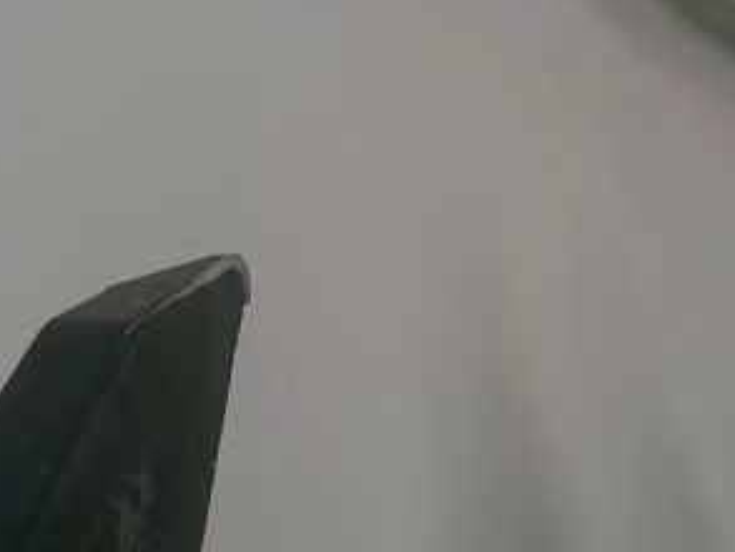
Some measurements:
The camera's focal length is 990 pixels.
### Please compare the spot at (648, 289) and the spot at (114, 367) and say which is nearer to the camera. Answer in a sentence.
Out of the spot at (648, 289) and the spot at (114, 367), closest to the camera is the spot at (114, 367).

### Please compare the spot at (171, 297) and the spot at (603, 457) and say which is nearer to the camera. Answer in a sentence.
Out of the spot at (171, 297) and the spot at (603, 457), closest to the camera is the spot at (171, 297).

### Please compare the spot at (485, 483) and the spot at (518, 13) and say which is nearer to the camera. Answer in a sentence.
Out of the spot at (485, 483) and the spot at (518, 13), closest to the camera is the spot at (485, 483).

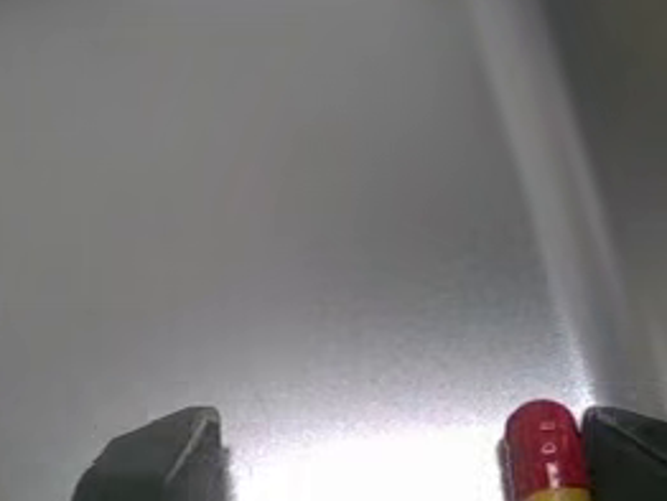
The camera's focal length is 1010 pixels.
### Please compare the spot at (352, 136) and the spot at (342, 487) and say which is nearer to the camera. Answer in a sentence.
Out of the spot at (352, 136) and the spot at (342, 487), closest to the camera is the spot at (342, 487).

